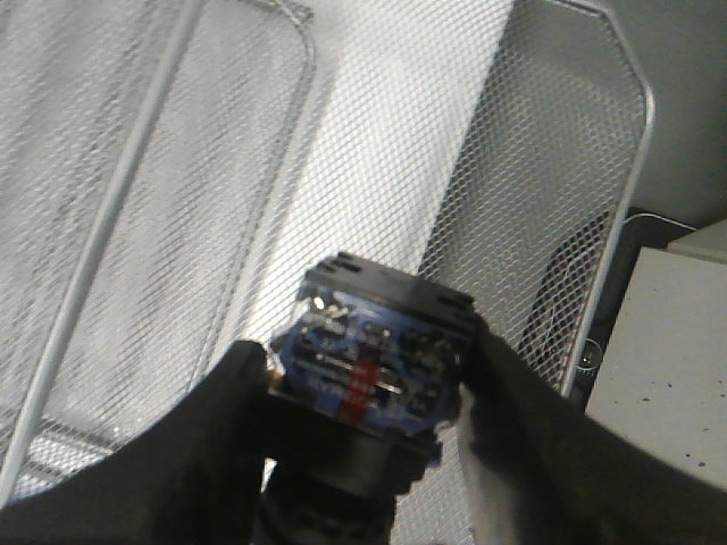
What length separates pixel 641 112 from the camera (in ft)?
0.812

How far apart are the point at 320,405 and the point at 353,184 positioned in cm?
24.3

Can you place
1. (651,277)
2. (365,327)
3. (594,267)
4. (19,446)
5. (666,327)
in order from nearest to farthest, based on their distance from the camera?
(365,327), (19,446), (594,267), (666,327), (651,277)

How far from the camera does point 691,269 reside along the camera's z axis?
2.608 ft

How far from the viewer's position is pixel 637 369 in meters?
0.798

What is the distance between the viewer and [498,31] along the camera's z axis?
13.19 inches

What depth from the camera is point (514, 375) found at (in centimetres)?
9.6

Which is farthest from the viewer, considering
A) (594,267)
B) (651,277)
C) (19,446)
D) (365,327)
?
(651,277)

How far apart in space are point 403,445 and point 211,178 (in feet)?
0.891

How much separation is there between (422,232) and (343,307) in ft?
0.757

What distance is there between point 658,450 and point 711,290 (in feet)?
0.728

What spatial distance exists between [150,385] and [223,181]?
13.2 cm

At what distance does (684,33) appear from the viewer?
106.5 cm

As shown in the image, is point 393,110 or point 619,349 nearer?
point 393,110

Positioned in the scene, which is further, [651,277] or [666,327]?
[651,277]

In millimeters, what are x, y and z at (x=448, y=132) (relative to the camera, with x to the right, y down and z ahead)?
(50, -69, 335)

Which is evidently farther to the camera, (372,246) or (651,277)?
(651,277)

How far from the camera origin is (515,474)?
0.085 m

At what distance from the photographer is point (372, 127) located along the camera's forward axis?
0.338 metres

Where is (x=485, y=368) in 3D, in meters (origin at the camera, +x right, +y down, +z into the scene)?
(0.022, 0.022, 0.102)

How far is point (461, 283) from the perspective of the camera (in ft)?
1.076

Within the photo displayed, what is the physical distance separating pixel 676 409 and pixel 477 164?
21.93 inches

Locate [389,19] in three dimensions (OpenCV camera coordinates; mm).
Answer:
(15, -139, 341)
